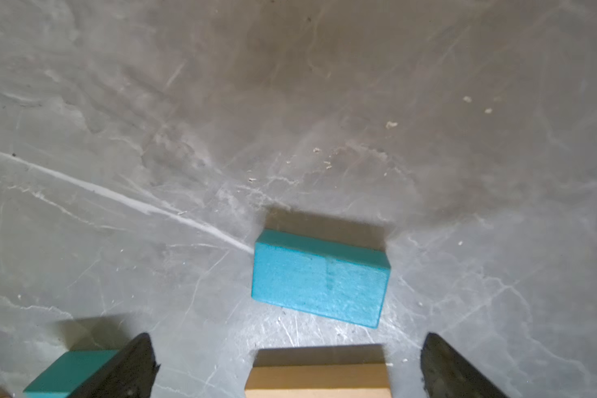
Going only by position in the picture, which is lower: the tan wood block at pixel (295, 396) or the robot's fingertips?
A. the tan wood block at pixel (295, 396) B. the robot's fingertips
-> A
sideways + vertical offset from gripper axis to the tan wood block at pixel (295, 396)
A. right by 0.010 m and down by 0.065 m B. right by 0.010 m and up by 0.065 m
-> A
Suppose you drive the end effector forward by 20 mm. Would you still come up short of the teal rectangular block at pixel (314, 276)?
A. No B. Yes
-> B
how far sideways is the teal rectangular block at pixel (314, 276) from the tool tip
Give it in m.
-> right by 0.017 m
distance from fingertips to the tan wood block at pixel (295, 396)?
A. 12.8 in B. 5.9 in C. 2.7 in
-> C
